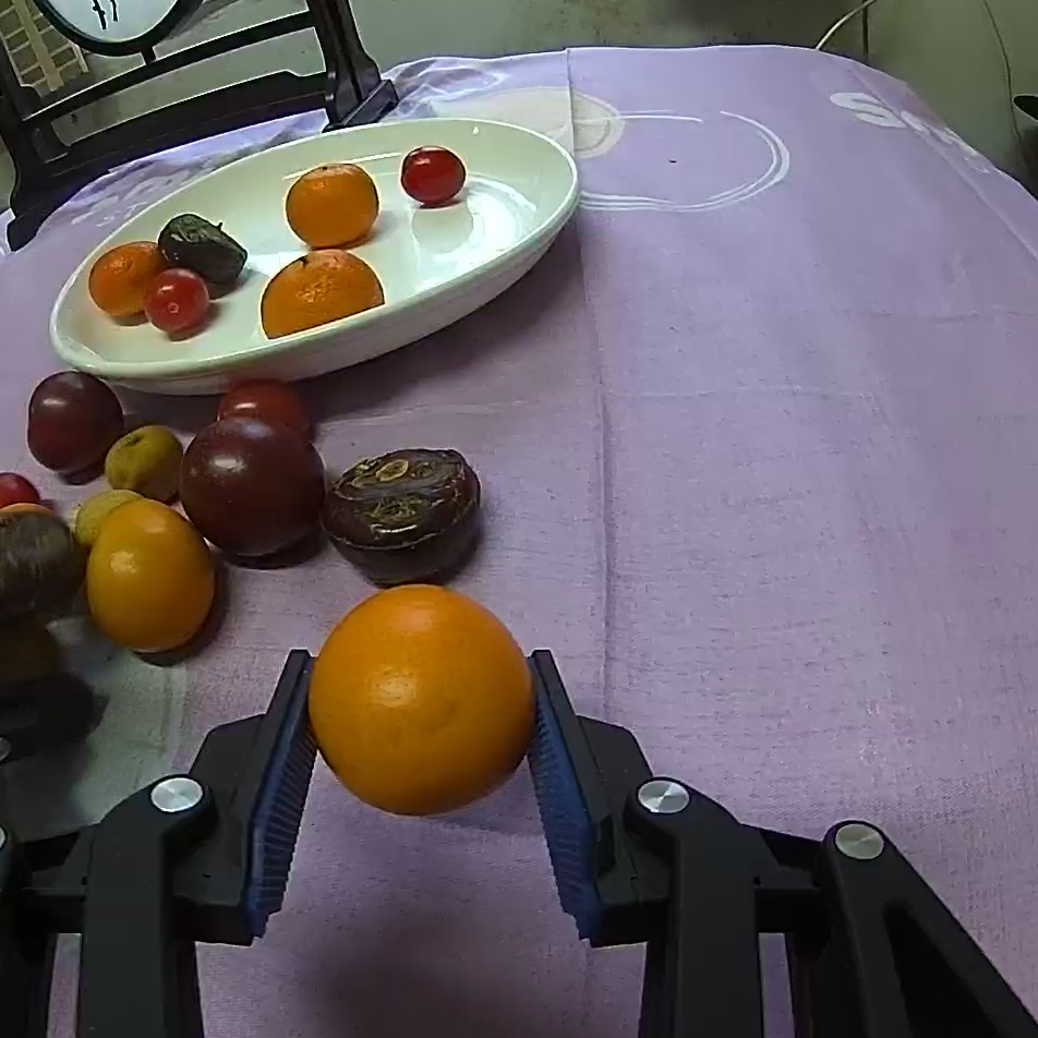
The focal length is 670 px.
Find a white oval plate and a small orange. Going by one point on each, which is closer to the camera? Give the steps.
White oval plate: at (536, 177), depth ≈ 29.5 cm
Small orange: at (421, 689), depth ≈ 9.4 cm
Compare the depths: 9.4 < 29.5
Closer: small orange
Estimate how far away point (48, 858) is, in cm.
6.6
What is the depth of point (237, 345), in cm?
26.8
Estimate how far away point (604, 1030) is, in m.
0.093
